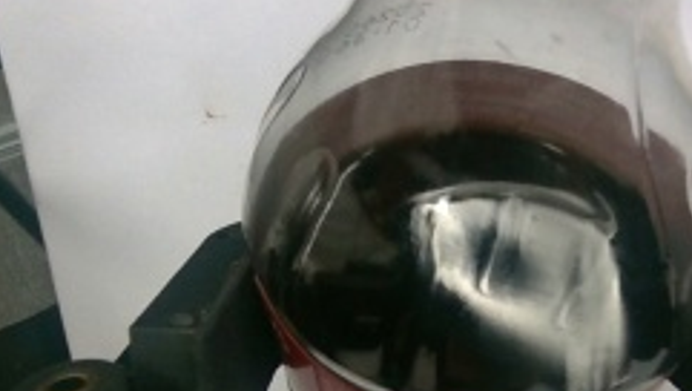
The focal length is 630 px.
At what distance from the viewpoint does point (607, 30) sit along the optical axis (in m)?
0.06

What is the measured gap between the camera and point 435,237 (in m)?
0.07

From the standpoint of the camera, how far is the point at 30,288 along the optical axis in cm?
97.6

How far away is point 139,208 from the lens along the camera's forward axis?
0.27m

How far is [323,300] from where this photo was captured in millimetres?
75

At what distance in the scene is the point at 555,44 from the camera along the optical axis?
0.06m

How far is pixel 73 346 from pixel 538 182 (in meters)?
0.21

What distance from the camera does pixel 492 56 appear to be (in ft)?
0.21

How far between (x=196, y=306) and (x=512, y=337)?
4.0cm

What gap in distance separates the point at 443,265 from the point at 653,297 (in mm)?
26

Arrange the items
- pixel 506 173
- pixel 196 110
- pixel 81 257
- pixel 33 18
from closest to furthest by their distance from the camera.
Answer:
pixel 506 173
pixel 81 257
pixel 196 110
pixel 33 18

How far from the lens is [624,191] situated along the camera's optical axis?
0.07 metres

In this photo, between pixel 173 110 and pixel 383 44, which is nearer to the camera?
pixel 383 44

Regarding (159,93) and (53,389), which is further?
(159,93)

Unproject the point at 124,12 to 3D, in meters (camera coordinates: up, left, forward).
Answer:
(0.099, 0.119, 0.356)

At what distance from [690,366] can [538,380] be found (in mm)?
40

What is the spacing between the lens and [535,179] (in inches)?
2.64

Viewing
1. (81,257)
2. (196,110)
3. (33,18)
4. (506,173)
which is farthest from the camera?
(33,18)

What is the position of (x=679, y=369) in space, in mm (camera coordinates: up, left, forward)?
(-29, -56, 98)

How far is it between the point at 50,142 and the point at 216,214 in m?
0.10

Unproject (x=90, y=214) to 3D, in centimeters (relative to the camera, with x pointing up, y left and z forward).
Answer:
(-0.8, 10.4, 26.7)

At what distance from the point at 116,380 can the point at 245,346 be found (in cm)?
2.0

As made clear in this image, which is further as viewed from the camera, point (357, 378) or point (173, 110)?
point (173, 110)
